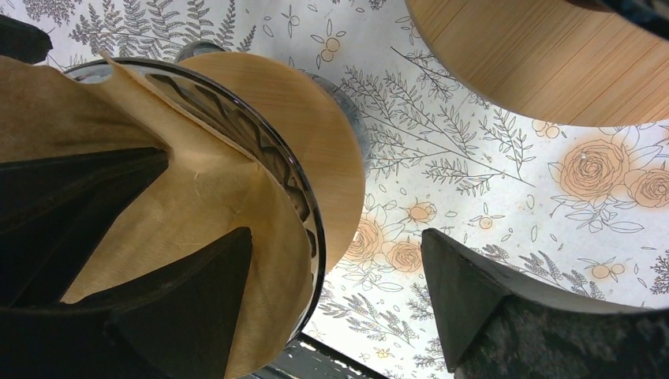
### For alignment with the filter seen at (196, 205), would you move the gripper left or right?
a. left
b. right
a.

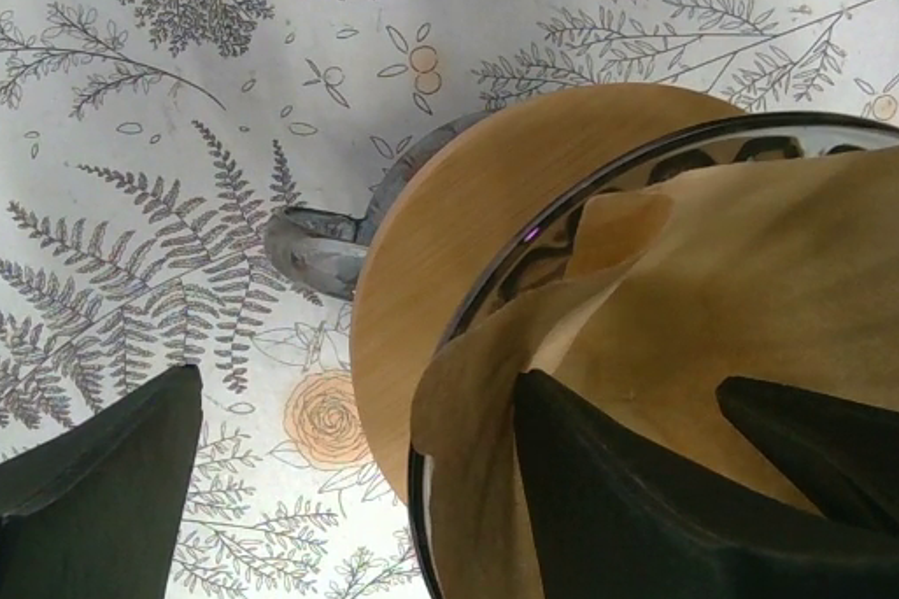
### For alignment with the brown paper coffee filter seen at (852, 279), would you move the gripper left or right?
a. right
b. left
a.

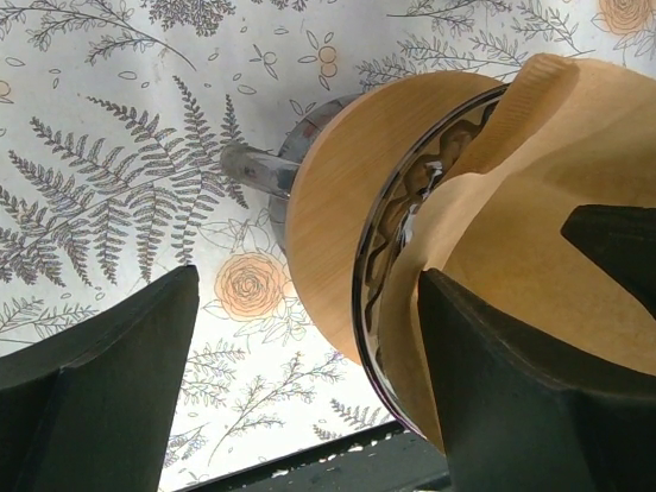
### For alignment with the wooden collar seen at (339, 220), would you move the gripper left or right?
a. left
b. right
b.

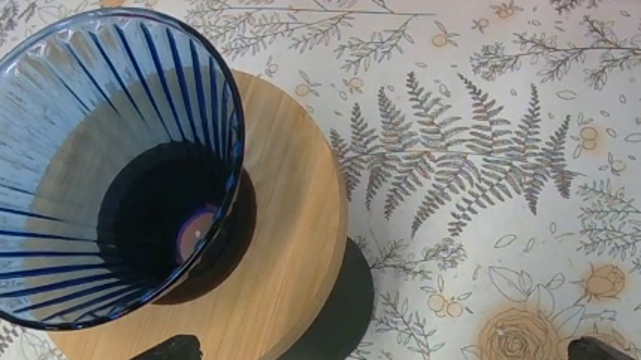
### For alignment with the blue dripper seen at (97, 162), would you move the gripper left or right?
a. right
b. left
b.

